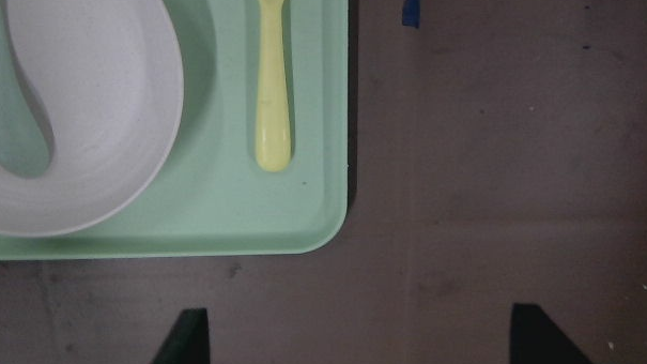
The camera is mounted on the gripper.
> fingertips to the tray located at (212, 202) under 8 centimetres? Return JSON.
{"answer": false}
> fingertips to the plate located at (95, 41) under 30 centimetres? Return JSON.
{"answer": true}
